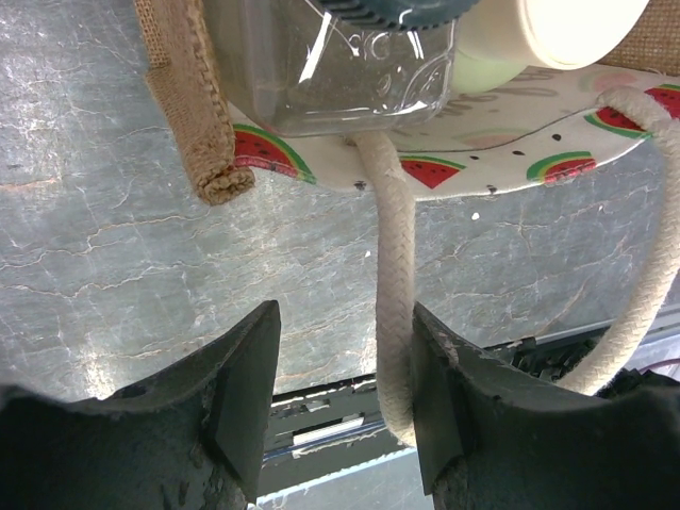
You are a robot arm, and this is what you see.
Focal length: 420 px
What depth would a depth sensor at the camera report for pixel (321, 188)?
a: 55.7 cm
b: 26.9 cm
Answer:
b
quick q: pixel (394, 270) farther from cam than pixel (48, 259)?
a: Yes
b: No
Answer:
b
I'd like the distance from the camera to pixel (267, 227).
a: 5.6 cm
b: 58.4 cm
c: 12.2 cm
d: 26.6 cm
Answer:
d
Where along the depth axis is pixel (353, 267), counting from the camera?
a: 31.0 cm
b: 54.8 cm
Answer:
a
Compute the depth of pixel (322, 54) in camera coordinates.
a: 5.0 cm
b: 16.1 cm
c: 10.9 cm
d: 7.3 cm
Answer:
d
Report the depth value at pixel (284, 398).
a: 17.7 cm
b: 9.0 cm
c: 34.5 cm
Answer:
c
